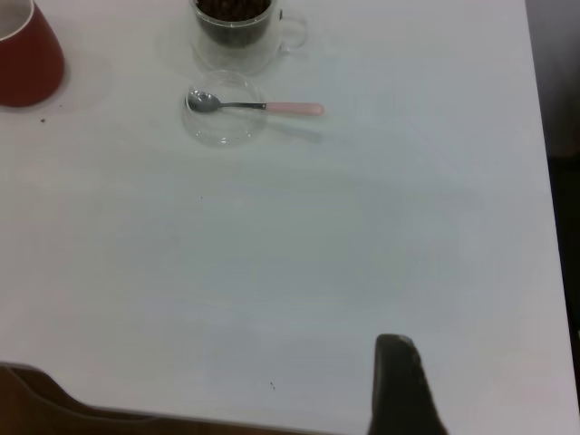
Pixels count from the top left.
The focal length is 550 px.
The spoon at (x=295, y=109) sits 535 mm from the camera.
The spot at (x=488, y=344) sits 480 mm from the camera.
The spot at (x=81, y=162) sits 545 mm from the camera.
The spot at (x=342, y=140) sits 570 mm from the camera.
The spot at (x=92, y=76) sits 592 mm from the camera.
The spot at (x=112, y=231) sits 514 mm from the camera.
